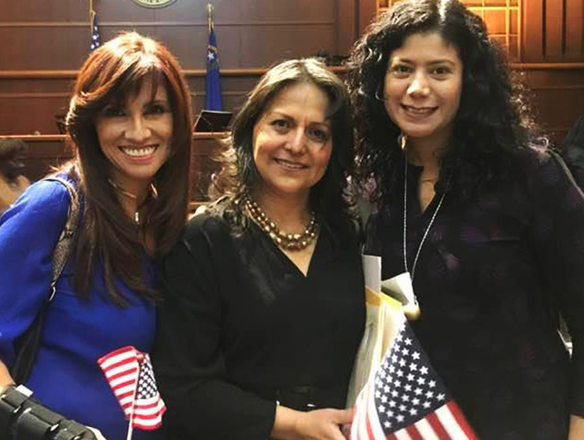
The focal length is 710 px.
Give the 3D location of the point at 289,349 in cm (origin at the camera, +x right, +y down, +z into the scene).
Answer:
(-1, 26, 140)

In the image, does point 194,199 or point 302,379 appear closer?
point 302,379

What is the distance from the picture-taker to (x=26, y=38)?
25.7ft

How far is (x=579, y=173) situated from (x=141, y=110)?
1548 mm

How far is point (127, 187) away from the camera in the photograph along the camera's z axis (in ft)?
5.37

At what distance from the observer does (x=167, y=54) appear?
1578mm

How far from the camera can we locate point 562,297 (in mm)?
1512

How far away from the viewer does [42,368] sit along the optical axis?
4.65ft

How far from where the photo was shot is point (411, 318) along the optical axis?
1.42 m

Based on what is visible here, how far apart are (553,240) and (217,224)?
701 mm

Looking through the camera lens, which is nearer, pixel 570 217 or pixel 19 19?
pixel 570 217

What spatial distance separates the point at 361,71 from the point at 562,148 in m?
1.42

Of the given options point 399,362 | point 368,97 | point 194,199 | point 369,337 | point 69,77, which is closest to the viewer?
point 399,362

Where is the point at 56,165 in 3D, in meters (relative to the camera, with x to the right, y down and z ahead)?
(-1.85, -0.43, 5.57)

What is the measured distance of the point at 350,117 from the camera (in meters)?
1.55

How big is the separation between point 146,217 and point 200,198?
2.40m

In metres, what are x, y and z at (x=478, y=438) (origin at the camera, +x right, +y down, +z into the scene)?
(0.40, 0.47, 1.52)

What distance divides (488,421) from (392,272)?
15.0 inches

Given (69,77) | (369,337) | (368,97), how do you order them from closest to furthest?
(369,337) → (368,97) → (69,77)

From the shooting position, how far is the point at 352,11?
7902 millimetres

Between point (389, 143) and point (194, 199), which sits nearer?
point (389, 143)

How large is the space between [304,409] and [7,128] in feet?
23.5

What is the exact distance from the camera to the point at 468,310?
1521 mm
